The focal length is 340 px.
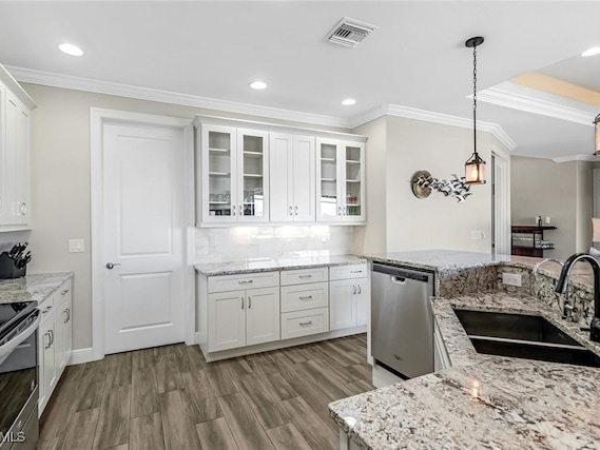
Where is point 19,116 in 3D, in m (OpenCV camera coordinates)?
(-2.26, -0.87, 2.64)

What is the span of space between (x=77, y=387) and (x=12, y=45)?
2709mm

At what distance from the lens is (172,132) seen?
3.61m

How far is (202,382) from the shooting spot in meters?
2.83

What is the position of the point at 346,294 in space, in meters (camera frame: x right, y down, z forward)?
(0.53, 0.81, 3.92)

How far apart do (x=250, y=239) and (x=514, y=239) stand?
576cm

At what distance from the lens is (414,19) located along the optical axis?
2277mm

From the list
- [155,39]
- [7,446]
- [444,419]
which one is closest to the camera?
[444,419]

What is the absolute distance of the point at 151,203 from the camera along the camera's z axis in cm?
351

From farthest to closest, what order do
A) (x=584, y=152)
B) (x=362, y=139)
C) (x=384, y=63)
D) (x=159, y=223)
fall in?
(x=584, y=152), (x=362, y=139), (x=159, y=223), (x=384, y=63)

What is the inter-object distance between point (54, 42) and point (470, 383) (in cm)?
329

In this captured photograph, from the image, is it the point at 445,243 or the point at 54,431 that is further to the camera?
the point at 445,243

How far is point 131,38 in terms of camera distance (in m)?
2.43

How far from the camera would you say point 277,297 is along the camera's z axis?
3502mm

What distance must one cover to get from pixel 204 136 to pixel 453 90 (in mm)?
2604

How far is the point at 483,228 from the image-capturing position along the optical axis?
15.7 feet

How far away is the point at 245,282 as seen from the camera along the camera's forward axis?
334 cm

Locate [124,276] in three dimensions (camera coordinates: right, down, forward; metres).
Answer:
(-1.79, 0.53, 3.40)

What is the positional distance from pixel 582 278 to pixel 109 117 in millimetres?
3817

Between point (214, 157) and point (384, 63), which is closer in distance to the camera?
point (384, 63)

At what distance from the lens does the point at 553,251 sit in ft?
23.0

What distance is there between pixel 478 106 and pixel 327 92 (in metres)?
1.80

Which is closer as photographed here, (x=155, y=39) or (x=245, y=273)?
(x=155, y=39)
